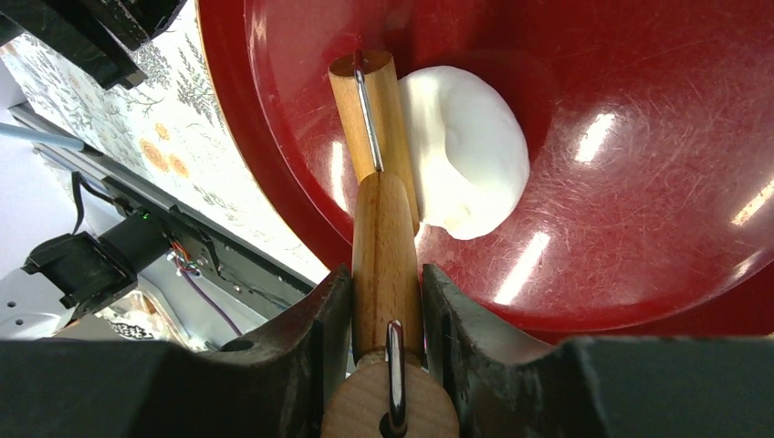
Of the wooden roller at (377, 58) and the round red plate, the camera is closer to the round red plate.
